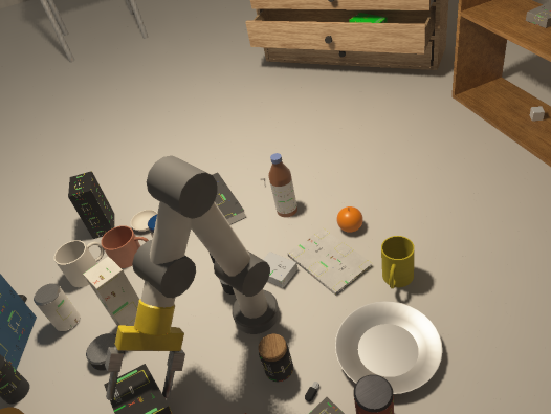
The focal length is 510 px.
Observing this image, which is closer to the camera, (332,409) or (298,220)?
(332,409)

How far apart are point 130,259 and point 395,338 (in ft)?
2.466

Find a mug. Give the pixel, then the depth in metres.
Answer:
(397, 267), 1.197 metres

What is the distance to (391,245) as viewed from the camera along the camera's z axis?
1.251 metres

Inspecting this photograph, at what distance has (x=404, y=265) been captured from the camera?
3.914 ft

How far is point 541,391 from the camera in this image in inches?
39.64

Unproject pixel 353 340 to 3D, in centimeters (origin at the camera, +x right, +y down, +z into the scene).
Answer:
(17.6, 30.0, 115.4)

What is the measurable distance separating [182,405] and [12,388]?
396 millimetres

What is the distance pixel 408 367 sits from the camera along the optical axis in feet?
3.571

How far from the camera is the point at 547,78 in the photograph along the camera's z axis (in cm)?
178.0

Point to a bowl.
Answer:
[141,219]

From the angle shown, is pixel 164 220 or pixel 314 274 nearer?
pixel 164 220

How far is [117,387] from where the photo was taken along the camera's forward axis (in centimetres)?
107.6

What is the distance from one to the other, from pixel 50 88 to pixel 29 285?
1237 millimetres

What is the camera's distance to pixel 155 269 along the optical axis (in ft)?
3.197

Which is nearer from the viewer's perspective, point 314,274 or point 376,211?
point 314,274

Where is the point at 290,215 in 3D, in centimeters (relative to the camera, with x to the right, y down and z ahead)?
(4.4, 2.4, 149.1)

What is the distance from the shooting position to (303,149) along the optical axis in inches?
67.68

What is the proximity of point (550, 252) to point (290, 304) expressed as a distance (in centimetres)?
65.0

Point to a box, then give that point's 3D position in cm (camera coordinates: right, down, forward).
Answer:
[139,406], at (-26.2, 38.4, 99.5)
